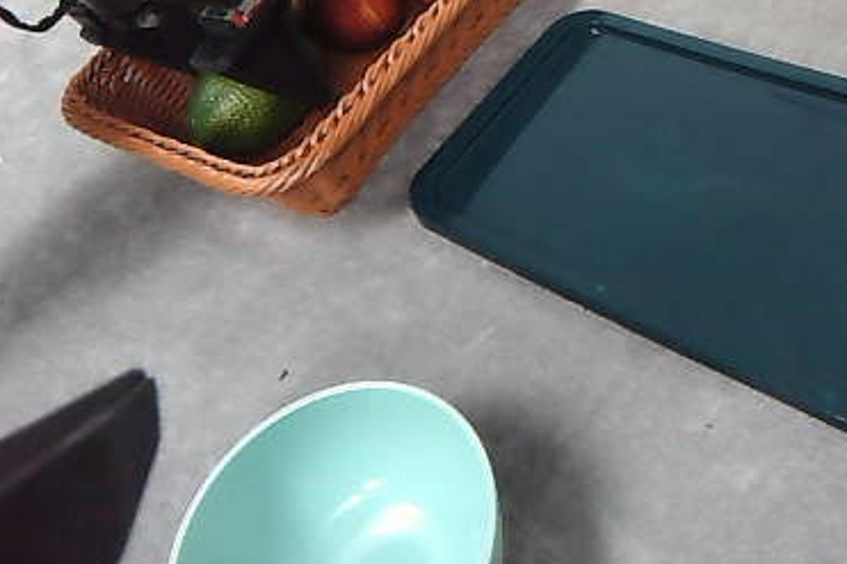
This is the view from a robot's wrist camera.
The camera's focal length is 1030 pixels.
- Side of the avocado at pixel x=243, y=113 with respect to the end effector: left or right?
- left
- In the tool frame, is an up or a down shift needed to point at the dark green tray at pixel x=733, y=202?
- down
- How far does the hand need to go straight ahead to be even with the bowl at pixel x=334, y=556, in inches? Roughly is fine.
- 8 in
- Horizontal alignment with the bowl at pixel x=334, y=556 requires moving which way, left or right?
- left
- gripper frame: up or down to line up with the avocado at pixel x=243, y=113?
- down
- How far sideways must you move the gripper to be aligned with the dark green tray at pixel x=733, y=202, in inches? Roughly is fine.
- right: 4 in
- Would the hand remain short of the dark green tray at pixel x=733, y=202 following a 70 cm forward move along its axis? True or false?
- false
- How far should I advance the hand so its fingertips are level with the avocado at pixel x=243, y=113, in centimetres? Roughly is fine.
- 41 cm
